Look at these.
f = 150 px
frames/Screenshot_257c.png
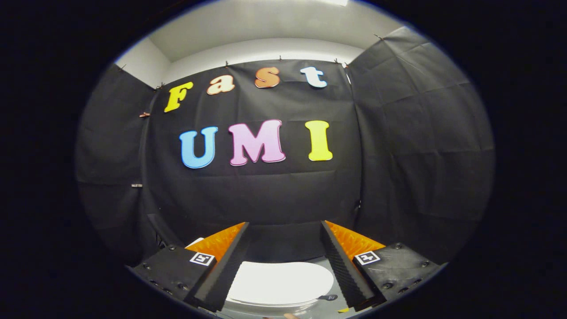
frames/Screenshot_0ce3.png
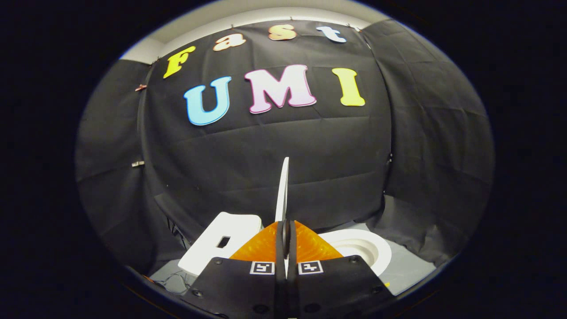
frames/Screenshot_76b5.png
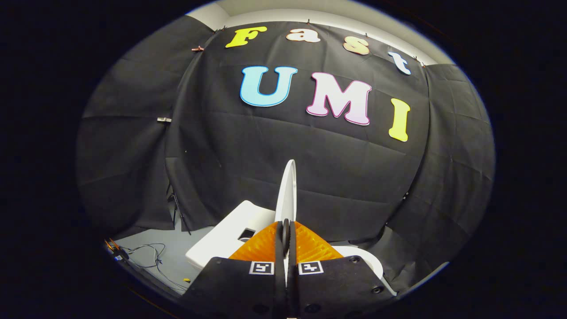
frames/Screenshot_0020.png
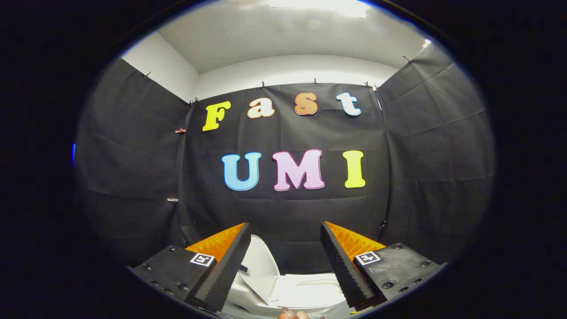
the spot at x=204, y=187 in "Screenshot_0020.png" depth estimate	100.7 cm
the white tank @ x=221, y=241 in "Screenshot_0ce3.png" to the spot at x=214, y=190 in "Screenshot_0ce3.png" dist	49.4 cm
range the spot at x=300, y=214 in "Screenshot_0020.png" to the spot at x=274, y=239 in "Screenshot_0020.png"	27.9 cm
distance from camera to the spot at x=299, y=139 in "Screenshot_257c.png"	89.1 cm
